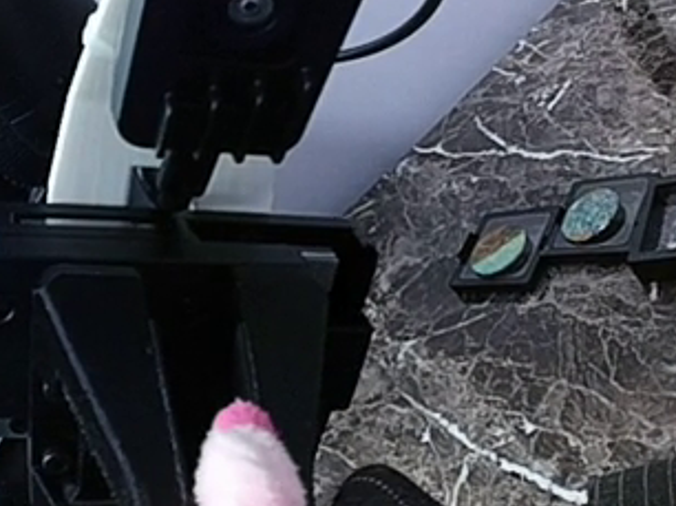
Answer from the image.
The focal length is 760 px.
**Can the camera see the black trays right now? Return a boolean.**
True

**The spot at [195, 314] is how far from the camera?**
15.1 cm

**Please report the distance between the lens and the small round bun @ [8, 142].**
This image doesn't seem to have a small round bun in it.

